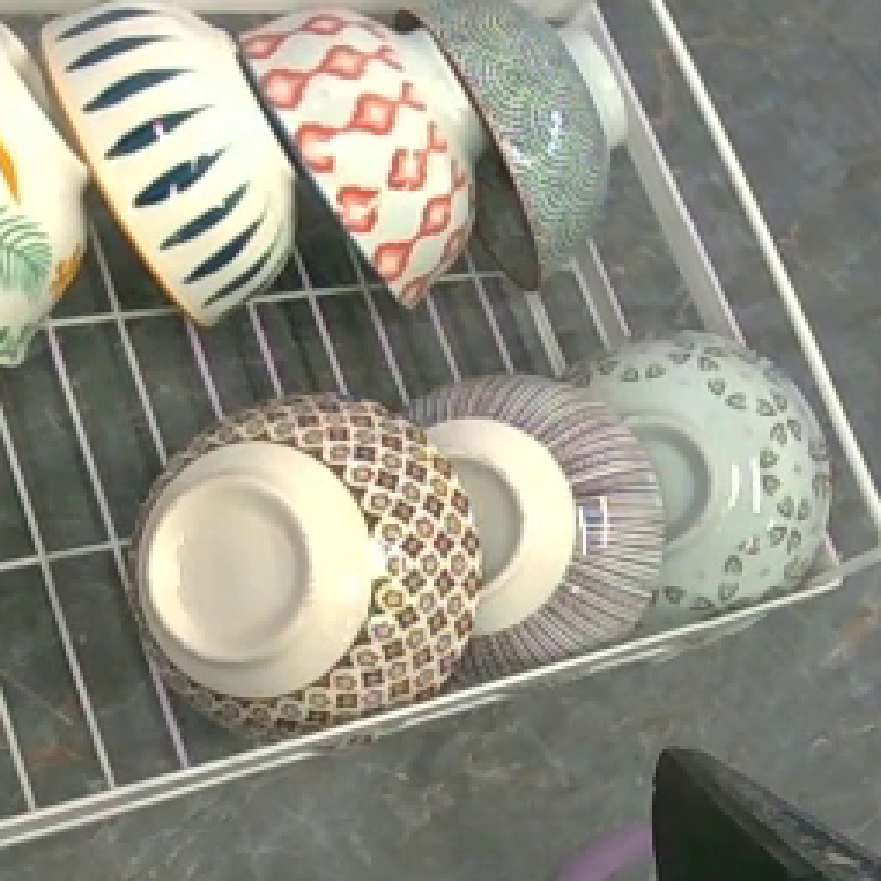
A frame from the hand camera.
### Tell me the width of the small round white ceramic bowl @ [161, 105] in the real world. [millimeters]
Around 57 mm.

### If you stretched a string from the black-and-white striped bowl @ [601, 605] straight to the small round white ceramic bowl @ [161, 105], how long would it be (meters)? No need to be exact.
Around 0.21 m.

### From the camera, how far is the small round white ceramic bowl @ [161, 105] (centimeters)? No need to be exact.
Around 41 cm.

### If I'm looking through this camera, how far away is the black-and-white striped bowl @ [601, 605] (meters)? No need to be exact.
Around 0.44 m.

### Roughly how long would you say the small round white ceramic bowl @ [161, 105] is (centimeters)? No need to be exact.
Around 10 cm.

